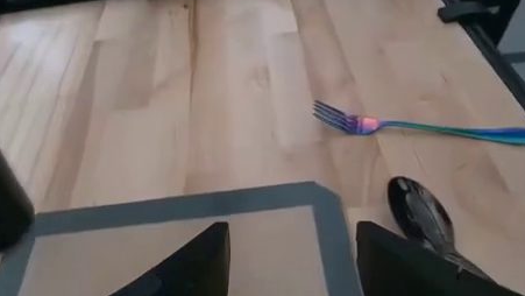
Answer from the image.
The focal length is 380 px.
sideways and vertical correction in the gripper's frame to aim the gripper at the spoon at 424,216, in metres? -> The alignment correction needed for the spoon at 424,216 in the gripper's own frame is 0.114 metres to the right and 0.072 metres down.
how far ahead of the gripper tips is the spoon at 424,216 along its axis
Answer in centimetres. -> Close to 16.4 centimetres.
